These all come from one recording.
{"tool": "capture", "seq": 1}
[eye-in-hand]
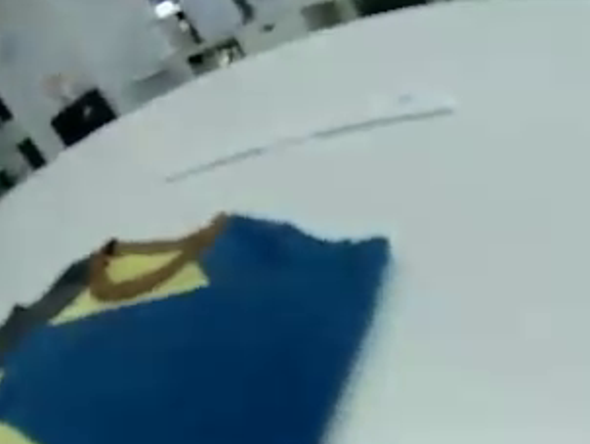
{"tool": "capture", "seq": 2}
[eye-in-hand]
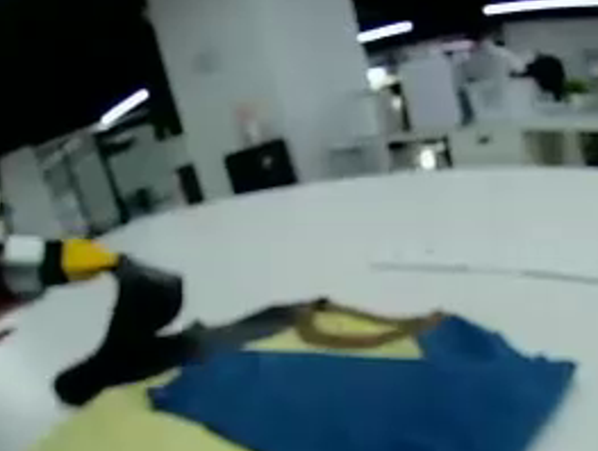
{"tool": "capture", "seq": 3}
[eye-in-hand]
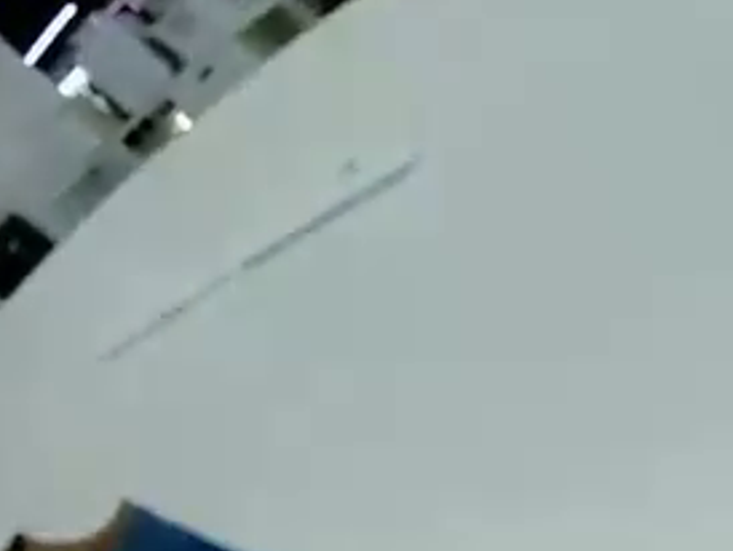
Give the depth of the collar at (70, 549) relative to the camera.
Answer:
I'd estimate 22.8 cm.
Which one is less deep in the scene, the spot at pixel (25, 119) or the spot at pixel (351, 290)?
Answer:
That's the spot at pixel (351, 290).
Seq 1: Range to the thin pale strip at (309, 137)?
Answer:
It's about 36.3 cm away.
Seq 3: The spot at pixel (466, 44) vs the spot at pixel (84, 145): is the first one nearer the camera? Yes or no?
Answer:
Yes
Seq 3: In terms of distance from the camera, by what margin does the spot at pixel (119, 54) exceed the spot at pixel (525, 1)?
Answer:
Roughly 170.8 cm farther from the camera.
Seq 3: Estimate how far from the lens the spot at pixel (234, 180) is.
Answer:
It's 50.4 cm away.
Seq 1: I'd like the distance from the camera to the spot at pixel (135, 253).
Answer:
Looks like 30.8 cm.
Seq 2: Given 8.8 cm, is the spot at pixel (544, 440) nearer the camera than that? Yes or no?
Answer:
No
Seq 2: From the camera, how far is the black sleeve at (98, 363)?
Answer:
That's 45.8 cm.
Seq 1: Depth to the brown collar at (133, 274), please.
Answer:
About 28.1 cm from the camera.
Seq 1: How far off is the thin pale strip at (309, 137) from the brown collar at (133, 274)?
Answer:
~19.0 cm
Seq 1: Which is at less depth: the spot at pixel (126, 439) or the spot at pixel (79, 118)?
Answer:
The nearer one is the spot at pixel (126, 439).
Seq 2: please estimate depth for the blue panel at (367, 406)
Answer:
Roughly 27.1 cm.
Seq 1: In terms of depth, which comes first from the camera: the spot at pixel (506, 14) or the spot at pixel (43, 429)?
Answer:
That would be the spot at pixel (43, 429).
